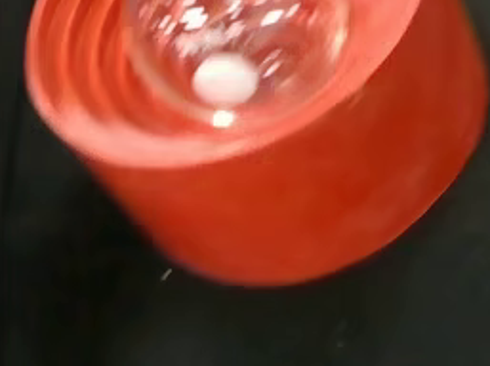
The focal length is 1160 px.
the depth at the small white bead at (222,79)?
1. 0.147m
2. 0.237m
2.
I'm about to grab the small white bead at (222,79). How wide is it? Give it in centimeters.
1.3cm
